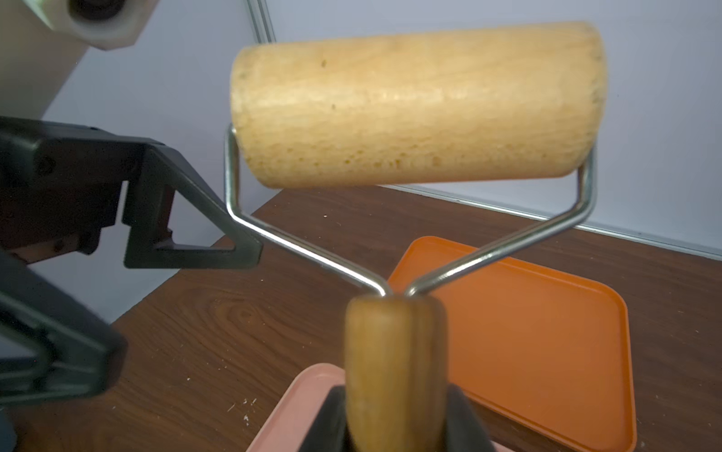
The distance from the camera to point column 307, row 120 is 3.1 inches.
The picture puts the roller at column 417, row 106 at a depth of 2.9 inches.
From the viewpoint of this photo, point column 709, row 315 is 15.7 inches away.
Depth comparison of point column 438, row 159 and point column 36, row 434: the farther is point column 36, row 434.
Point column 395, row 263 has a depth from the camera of 21.3 inches.
